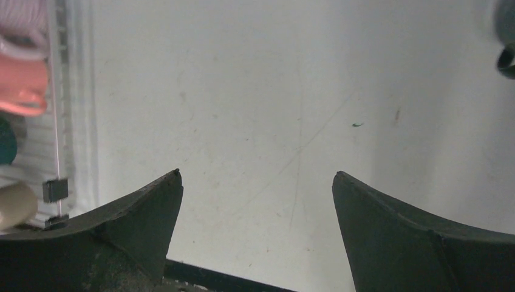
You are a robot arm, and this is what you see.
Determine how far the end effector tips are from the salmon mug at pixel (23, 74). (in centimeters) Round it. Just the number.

38

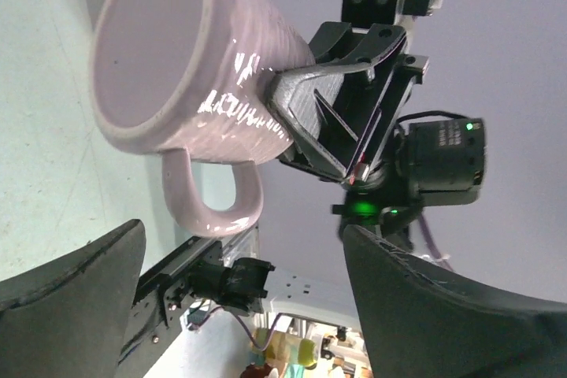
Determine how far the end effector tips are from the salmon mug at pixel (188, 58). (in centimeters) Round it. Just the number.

7

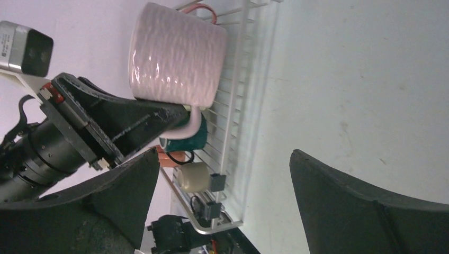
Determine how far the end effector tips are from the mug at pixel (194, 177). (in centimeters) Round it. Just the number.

34

